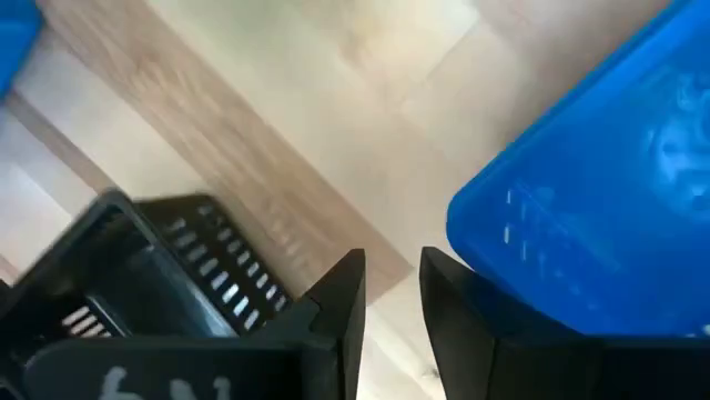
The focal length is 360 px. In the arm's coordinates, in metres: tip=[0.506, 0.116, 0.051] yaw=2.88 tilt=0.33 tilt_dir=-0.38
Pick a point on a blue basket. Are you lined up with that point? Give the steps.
Blue basket: pixel (605, 211)
Where the gripper would land: (419, 210)
Offset right in the picture ≈ 0.068 m
Offset up in the picture ≈ 0.008 m
Picture right, in the arm's axes = (cos(yaw), sin(yaw)) = (cos(2.88), sin(2.88)) = (-0.966, 0.259)
Picture up, in the arm's axes = (-sin(yaw), cos(yaw)) = (-0.259, -0.966)
Move = offset right · picture right + offset up · picture up = 0.068 · (-0.966, 0.259) + 0.008 · (-0.259, -0.966) = (-0.068, 0.010) m
New position = tip + move = (0.506, 0.116) + (-0.068, 0.010) = (0.438, 0.126) m
Length of the move = √((-0.068)² + 0.010²) = 0.069 m
Lined up (within 0.02 m)? 0.069 ≥ 0.02, so no
